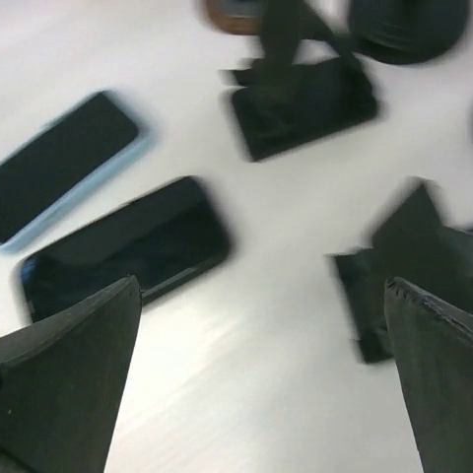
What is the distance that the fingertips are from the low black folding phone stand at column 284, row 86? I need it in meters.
0.17 meters
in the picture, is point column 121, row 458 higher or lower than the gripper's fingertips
lower
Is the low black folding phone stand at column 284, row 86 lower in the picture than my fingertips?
no
